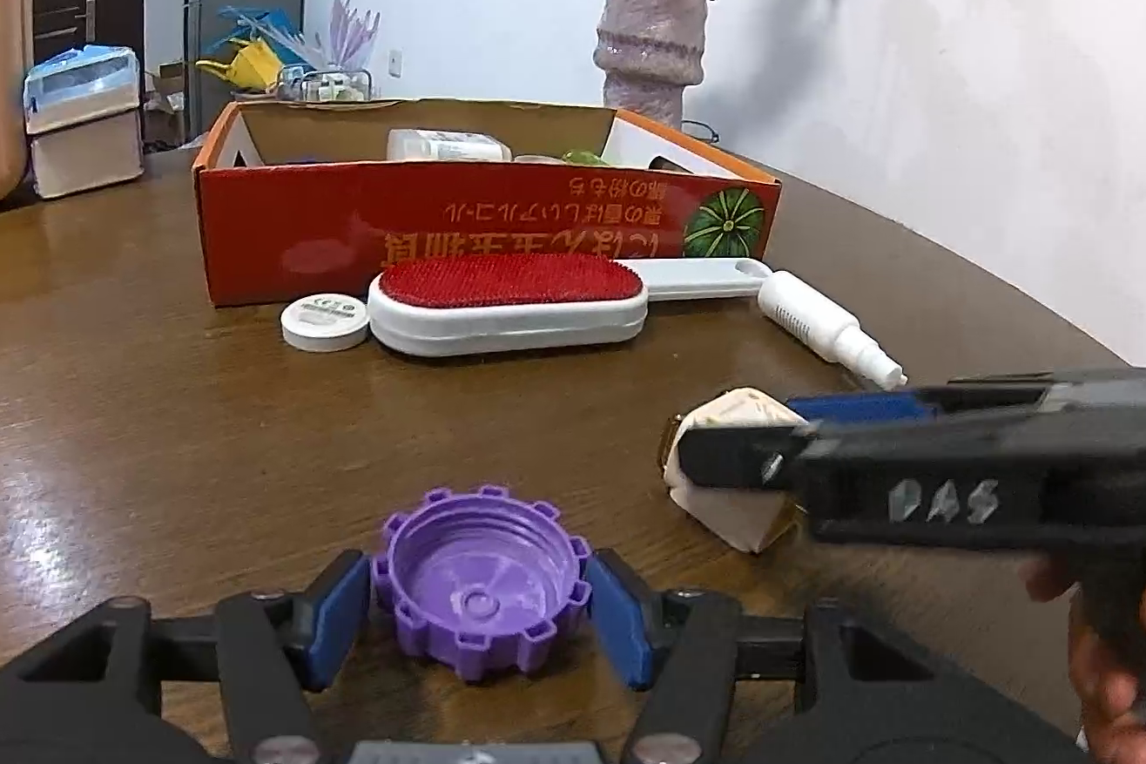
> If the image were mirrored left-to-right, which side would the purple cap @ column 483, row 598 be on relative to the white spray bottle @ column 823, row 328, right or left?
Right.
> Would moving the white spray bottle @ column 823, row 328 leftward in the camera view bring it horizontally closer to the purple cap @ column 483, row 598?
Yes.
